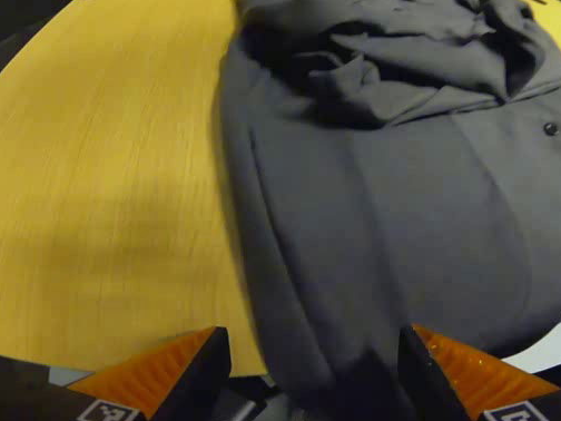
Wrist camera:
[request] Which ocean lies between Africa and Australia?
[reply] The Indian Ocean
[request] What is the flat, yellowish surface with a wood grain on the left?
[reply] A wooden table top
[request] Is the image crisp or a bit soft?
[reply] A bit soft and grainy
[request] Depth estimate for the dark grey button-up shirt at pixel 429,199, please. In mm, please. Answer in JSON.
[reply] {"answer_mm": 202}
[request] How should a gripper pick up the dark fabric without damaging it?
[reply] Pinch a raised fold gently and lift slowly so the cloth doesn't snag or get pulled hard.
